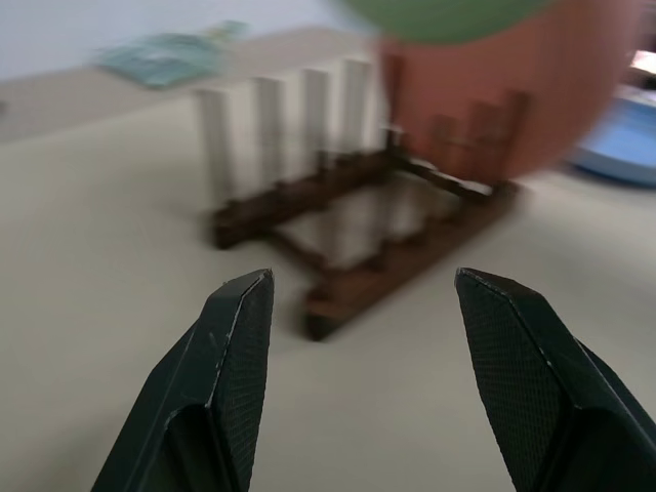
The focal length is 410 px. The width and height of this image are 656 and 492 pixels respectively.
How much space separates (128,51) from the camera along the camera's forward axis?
0.56 meters

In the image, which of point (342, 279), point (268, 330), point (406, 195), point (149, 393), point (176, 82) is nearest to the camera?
point (149, 393)

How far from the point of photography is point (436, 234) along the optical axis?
0.26 m

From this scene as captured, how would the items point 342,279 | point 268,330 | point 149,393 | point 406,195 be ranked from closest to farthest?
point 149,393, point 268,330, point 342,279, point 406,195

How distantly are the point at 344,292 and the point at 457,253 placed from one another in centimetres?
10.0

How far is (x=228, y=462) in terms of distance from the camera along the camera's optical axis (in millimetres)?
64

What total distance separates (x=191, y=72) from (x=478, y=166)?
0.39m

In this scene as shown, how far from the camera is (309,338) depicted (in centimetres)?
20.4

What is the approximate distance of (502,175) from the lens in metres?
0.28

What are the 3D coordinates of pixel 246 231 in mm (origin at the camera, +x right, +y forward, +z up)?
(-52, 260, 11)

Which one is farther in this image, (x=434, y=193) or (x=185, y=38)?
(x=185, y=38)

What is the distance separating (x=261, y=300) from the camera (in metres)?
0.09

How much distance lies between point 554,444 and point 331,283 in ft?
0.49

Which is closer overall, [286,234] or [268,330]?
[268,330]

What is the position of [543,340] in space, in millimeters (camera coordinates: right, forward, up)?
(37, 68, -16)

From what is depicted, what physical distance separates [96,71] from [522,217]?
56.2 cm

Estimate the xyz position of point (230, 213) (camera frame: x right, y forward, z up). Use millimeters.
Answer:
(-63, 261, 23)

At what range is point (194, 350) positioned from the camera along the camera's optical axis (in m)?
0.07

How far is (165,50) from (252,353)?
0.59 m

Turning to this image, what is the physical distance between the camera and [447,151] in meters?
0.31

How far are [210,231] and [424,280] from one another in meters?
0.14

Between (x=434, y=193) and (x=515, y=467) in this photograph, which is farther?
(x=434, y=193)

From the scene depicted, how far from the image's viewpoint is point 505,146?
0.27 meters
